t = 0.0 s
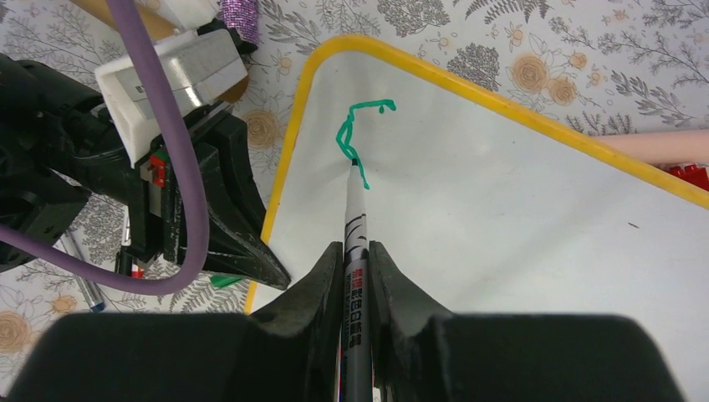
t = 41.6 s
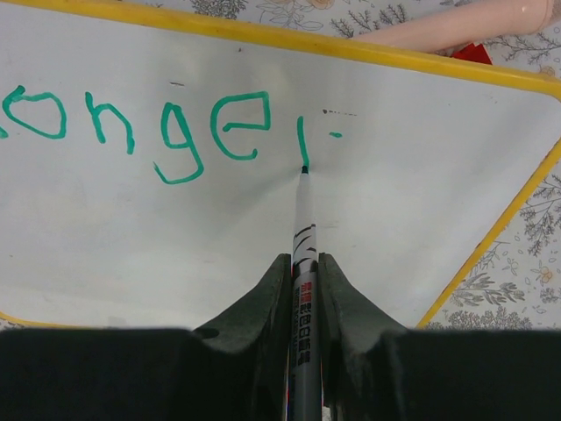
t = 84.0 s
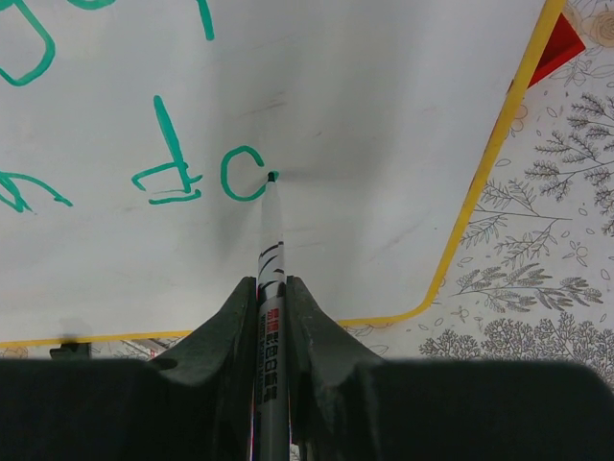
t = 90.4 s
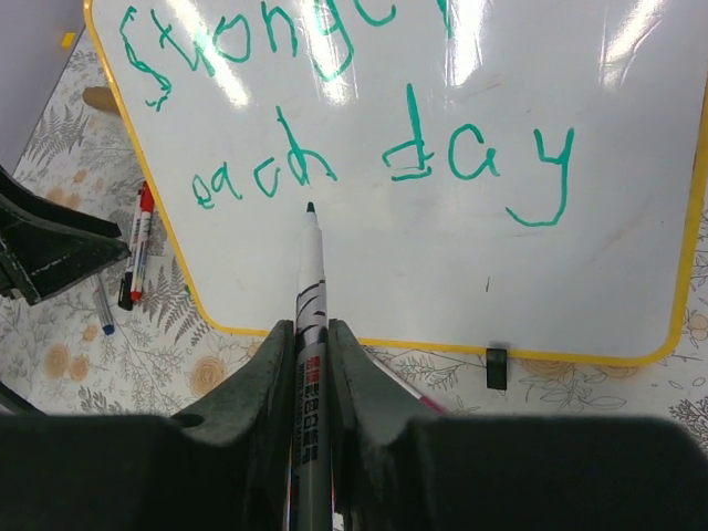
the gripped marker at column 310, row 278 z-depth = 15.8 cm.
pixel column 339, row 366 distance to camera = 10.4 cm.
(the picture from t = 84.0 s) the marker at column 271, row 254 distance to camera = 15.1 cm.
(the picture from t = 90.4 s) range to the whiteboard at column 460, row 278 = 31.8 cm.
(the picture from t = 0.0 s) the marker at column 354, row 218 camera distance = 14.7 cm.
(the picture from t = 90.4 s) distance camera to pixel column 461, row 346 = 34.4 cm.
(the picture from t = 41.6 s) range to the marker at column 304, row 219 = 15.6 cm.
